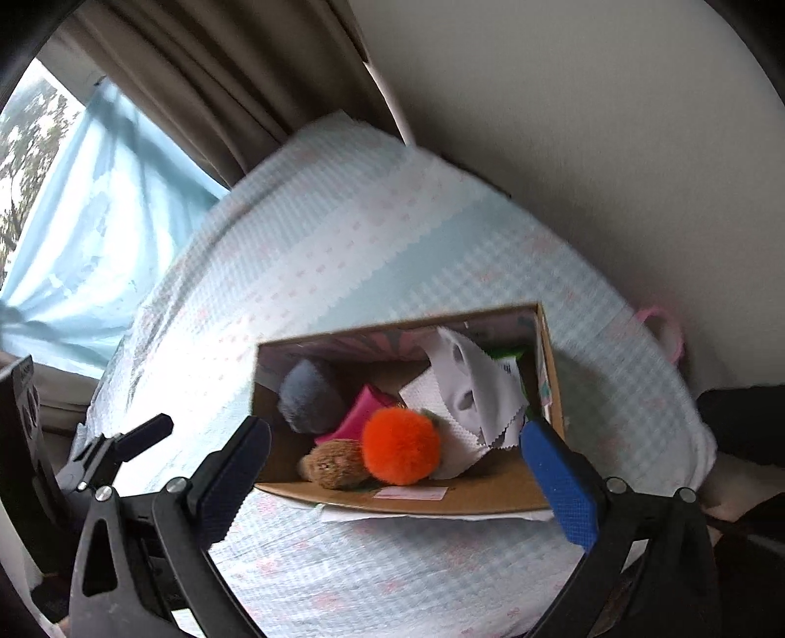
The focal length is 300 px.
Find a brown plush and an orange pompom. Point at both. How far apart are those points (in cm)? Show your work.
Brown plush: pixel (333, 464), depth ~ 25.9 cm
Orange pompom: pixel (399, 439), depth ~ 23.8 cm
Offset in the image plane ~ 6.9 cm
Depth offset = 25.9 - 23.8 = 2.1 cm
Distance = sqrt(offset in the image plane**2 + depth offset**2) = sqrt(6.9**2 + 2.1**2) = 7.2 cm
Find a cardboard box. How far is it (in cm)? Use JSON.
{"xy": [385, 357], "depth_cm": 33.9}
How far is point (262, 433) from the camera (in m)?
0.102
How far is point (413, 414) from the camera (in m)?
0.258
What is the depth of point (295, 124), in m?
0.655
